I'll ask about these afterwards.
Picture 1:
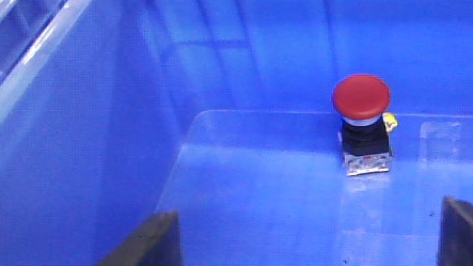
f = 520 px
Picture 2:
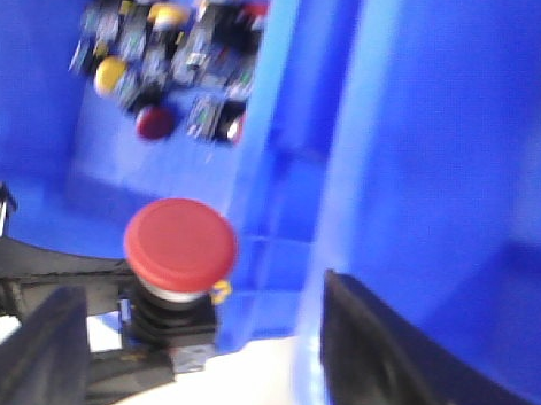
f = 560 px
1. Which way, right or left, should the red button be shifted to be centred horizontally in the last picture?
right
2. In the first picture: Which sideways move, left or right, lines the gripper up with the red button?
right
